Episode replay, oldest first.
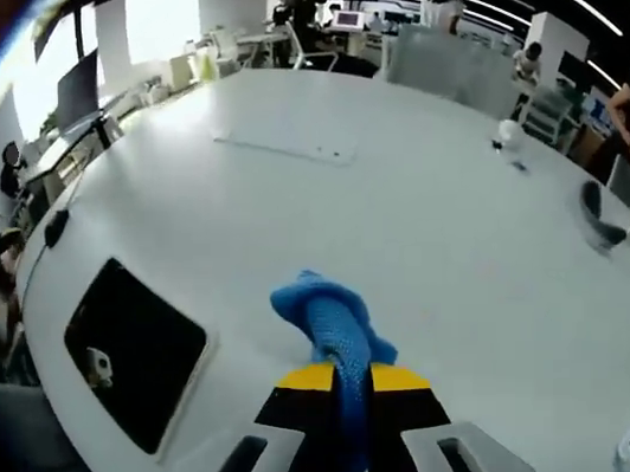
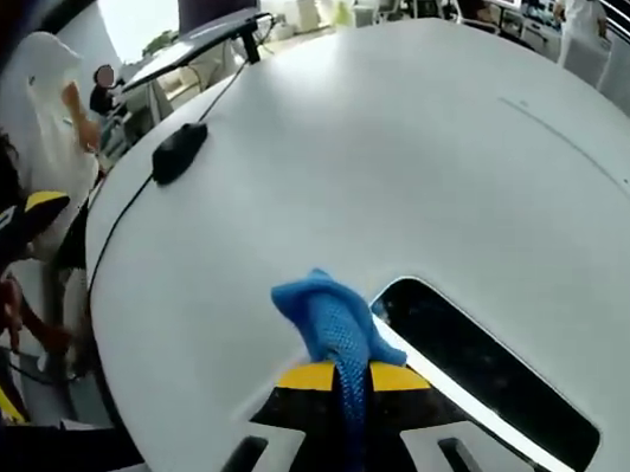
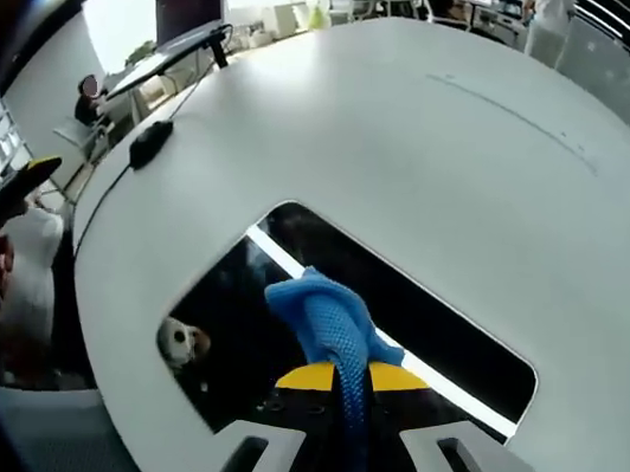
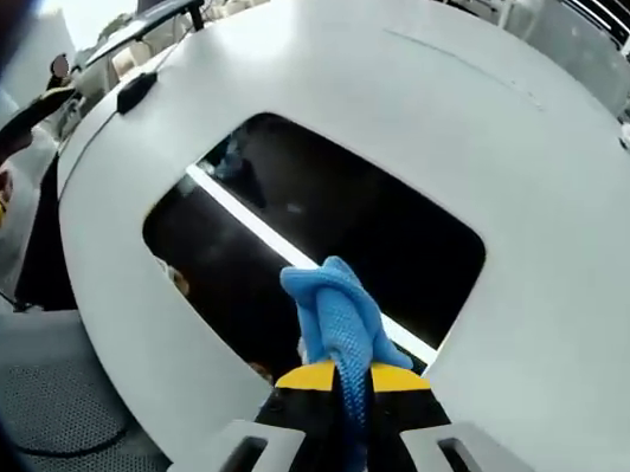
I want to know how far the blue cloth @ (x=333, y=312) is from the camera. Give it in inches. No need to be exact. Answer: 5in
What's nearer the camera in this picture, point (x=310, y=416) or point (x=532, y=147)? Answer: point (x=310, y=416)
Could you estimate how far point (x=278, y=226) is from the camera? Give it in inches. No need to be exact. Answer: 6in
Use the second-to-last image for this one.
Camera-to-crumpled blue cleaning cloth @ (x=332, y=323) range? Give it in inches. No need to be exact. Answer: 4in
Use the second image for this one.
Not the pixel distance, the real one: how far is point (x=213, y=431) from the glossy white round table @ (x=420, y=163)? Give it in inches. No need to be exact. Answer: 10in
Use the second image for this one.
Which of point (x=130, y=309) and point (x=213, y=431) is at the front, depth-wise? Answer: point (x=213, y=431)
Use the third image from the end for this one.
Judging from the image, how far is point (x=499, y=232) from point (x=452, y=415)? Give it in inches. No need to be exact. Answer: 6in
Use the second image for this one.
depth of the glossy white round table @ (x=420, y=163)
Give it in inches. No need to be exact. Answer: 8in
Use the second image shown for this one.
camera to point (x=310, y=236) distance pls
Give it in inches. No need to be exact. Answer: 7in
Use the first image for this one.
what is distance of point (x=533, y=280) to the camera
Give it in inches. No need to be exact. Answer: 10in
